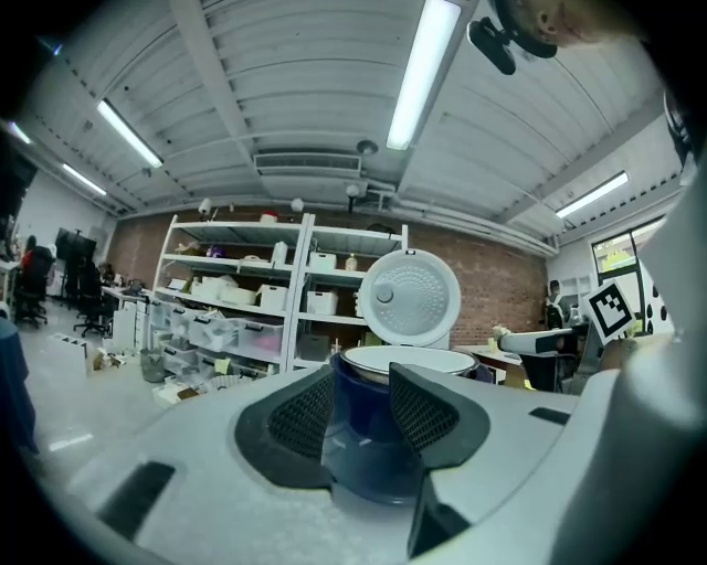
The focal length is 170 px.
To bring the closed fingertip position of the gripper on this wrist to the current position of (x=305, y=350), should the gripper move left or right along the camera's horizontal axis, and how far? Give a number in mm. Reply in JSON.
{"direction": "left", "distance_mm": 494}

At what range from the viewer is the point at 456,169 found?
1676 mm

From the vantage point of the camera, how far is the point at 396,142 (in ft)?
3.81

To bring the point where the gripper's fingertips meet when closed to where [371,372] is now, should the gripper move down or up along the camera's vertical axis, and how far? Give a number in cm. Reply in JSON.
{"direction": "down", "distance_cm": 6.1}

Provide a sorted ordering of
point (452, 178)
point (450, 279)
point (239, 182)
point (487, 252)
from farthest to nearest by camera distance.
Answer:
point (487, 252) > point (239, 182) > point (452, 178) > point (450, 279)

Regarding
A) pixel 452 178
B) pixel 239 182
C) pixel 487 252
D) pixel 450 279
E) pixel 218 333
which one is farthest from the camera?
pixel 487 252

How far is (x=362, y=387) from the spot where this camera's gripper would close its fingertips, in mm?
95

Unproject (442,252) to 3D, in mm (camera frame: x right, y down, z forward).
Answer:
(1239, -465, 2371)

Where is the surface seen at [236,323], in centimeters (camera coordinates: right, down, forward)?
(-109.3, 36.5, 125.9)

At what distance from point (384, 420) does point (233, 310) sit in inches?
73.58

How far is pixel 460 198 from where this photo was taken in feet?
7.15

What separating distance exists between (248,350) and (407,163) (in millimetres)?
2569

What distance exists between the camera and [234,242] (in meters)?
1.96

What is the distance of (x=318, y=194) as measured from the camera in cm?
202.2

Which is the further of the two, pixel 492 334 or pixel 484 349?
pixel 492 334

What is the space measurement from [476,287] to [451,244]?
78.8cm

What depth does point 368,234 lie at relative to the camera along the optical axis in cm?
158.8

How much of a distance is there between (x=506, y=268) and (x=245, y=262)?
3.84 meters

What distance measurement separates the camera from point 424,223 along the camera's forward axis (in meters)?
2.42

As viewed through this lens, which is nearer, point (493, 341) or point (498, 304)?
point (493, 341)

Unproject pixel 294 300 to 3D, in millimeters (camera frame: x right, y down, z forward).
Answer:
(-586, 160, 1415)

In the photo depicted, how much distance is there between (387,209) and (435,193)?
0.82m

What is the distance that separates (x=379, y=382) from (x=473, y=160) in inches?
94.85

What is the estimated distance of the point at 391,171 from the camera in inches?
75.05

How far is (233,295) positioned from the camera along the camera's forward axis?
1335mm

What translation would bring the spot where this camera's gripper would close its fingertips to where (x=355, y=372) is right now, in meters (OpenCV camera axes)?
(-0.016, 0.072, 0.106)
